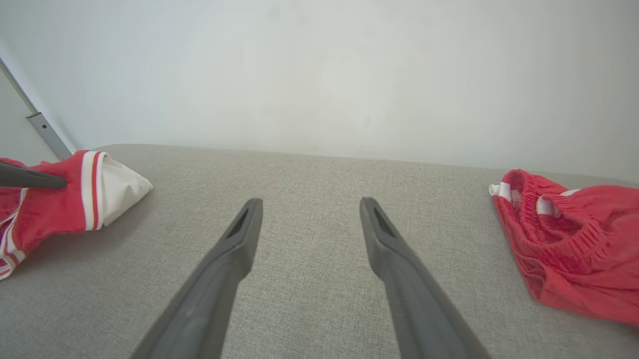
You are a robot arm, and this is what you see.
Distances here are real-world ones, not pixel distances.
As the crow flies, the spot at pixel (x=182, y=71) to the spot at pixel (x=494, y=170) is 0.624 m.
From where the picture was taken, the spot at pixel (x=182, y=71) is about 0.539 m away.
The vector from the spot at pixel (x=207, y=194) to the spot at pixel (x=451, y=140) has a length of 0.424 m.
